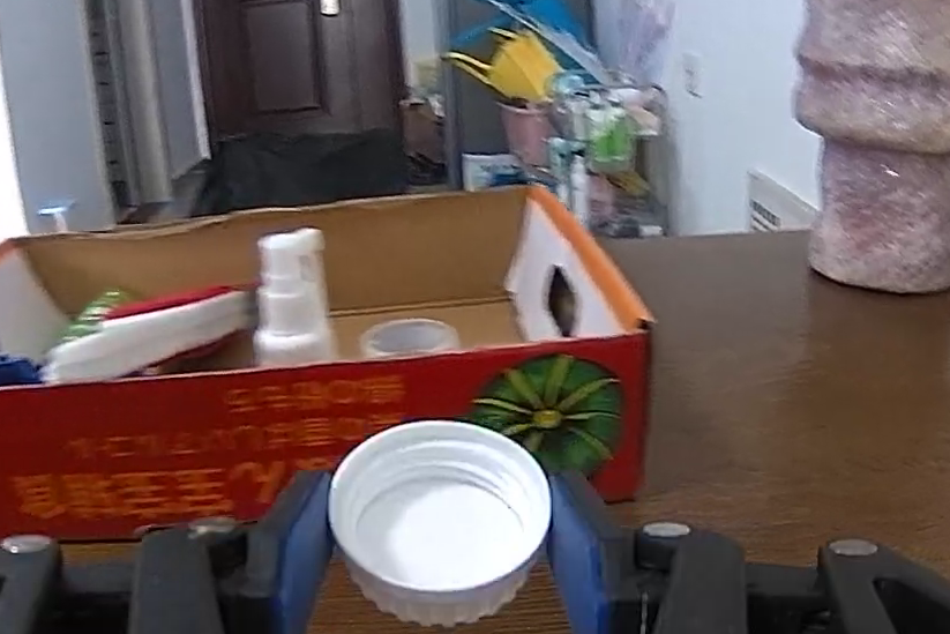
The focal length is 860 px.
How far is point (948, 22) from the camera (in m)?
0.41
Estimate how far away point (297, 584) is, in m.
0.10
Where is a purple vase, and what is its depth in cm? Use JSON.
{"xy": [895, 102], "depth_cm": 44.0}
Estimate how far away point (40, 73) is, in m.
2.83
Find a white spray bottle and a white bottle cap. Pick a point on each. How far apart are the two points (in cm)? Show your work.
White spray bottle: pixel (291, 295), depth ≈ 32.7 cm
White bottle cap: pixel (439, 517), depth ≈ 12.8 cm
Offset across the image ≈ 6.6 cm
Depth offset = 32.7 - 12.8 = 19.9 cm
Distance = sqrt(offset across the image^2 + depth offset^2) = sqrt(6.6^2 + 19.9^2) = 21.0 cm
